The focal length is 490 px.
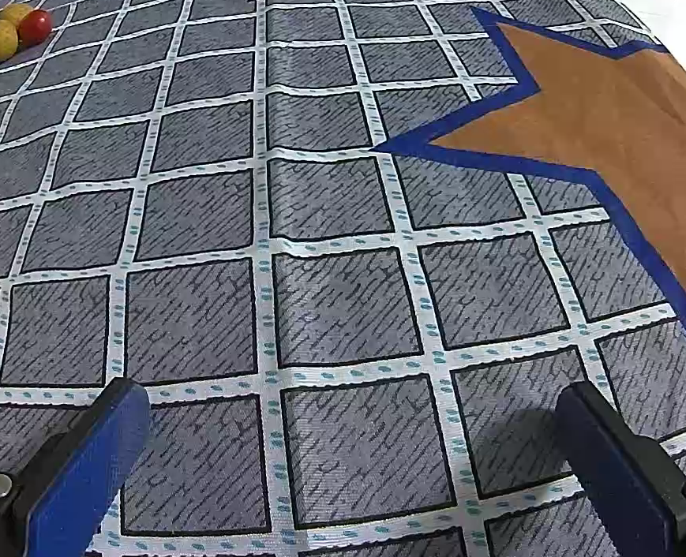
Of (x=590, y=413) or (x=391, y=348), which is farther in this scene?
(x=391, y=348)

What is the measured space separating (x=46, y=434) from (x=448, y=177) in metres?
0.145

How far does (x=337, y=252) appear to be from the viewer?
0.139 metres

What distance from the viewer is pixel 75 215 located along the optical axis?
14.9 cm

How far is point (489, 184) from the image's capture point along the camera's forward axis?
153 millimetres

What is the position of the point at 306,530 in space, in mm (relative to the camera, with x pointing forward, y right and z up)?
(97, -8, -56)

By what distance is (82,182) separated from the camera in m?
0.157

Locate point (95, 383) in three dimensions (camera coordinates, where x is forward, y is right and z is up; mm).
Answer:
(117, -66, -29)

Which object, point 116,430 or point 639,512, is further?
point 116,430

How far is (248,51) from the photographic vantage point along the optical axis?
0.655 ft

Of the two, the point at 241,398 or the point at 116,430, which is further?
the point at 241,398

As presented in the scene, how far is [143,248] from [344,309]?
65 millimetres

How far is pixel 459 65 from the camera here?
19.2 centimetres

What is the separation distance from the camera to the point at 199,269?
0.136 meters

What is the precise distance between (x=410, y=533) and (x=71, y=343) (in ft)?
0.337

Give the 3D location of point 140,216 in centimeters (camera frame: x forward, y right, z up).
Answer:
(14.9, -6.6, 1.9)

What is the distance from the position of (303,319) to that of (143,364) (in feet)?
0.147

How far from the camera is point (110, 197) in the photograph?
153 millimetres

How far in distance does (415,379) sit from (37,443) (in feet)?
0.335

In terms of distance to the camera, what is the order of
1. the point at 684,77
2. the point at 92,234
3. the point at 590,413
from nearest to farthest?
1. the point at 590,413
2. the point at 92,234
3. the point at 684,77

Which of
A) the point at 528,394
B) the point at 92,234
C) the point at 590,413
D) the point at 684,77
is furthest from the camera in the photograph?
the point at 684,77

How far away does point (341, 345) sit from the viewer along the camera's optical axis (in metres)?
0.124

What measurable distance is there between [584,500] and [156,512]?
0.102 metres
